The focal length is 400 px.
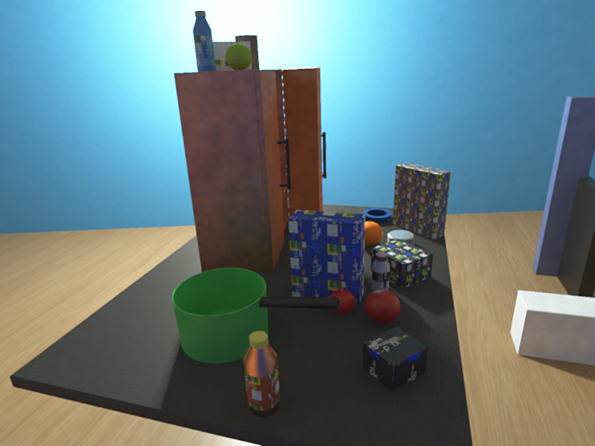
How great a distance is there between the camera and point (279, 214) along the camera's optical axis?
124.9 centimetres

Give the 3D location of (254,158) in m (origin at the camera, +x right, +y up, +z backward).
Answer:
(-0.112, 0.169, -1.039)

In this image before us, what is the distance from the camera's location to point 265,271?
3.803ft

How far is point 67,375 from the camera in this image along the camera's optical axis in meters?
0.788

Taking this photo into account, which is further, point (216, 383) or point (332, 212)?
point (332, 212)

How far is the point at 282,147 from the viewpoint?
4.778 ft

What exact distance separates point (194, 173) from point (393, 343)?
0.671 meters

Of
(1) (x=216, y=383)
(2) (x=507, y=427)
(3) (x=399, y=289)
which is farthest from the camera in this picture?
(2) (x=507, y=427)

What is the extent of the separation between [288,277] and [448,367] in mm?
495

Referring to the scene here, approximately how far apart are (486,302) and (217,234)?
6.253 ft

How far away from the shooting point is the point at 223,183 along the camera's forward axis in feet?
3.527

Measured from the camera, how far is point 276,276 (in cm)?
113.7

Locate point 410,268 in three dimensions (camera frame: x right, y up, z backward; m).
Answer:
(0.296, -0.120, -1.038)

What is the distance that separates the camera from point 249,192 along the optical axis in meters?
1.074

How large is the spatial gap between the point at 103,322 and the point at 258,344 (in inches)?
20.38

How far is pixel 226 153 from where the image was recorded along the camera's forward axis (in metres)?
1.043

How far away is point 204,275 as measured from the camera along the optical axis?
93.3cm

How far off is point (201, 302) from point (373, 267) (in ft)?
1.444

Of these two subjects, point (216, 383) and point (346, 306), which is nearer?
point (216, 383)

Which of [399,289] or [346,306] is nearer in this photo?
[346,306]

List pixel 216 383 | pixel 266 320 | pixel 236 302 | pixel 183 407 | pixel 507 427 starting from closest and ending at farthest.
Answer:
1. pixel 183 407
2. pixel 216 383
3. pixel 266 320
4. pixel 236 302
5. pixel 507 427

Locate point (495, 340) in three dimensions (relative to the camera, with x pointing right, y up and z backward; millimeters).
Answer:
(1030, -613, -2055)

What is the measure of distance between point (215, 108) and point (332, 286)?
0.537 m
